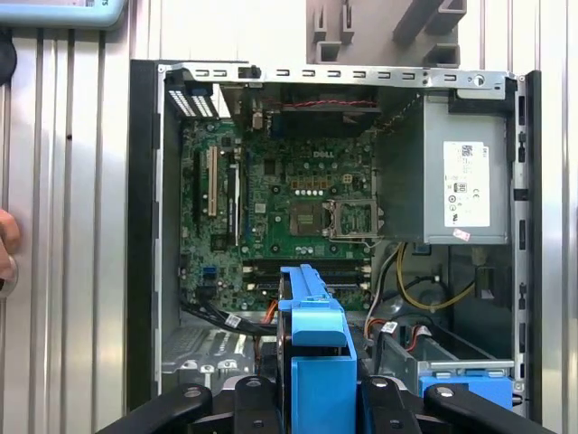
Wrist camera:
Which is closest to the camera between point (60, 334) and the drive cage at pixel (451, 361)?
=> the drive cage at pixel (451, 361)
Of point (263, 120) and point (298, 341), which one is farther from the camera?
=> point (263, 120)
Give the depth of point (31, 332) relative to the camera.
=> ~45.9 cm
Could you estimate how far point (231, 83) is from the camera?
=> ~31.3 cm
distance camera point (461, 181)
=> ~32.6 cm
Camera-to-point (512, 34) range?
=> ~49.4 cm
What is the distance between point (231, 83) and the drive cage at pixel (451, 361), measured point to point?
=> ~31.5 cm
